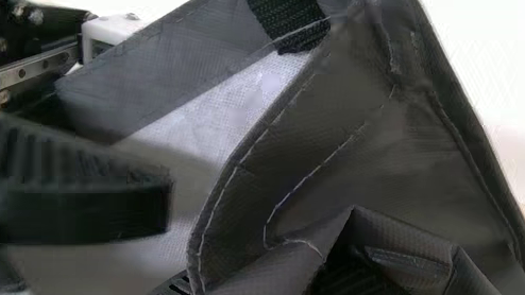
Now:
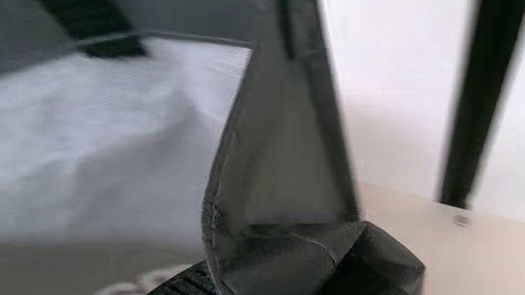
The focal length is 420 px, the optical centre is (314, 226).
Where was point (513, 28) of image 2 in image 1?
out of view
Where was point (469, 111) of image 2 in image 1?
out of view
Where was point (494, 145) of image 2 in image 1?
out of view
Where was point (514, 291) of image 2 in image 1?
out of view
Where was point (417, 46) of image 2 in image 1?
out of view
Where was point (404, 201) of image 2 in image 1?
out of view
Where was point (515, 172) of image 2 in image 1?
out of view
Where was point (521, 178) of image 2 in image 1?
out of view
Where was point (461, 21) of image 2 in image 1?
out of view
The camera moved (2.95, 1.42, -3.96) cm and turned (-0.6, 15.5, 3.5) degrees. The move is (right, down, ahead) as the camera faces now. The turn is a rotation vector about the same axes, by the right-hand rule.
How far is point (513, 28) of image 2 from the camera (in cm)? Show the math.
In image 1: out of view, so can't triangulate
Depth ≈ 31.3 cm
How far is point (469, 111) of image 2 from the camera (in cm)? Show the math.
In image 1: out of view, so can't triangulate
Depth ≈ 39.4 cm
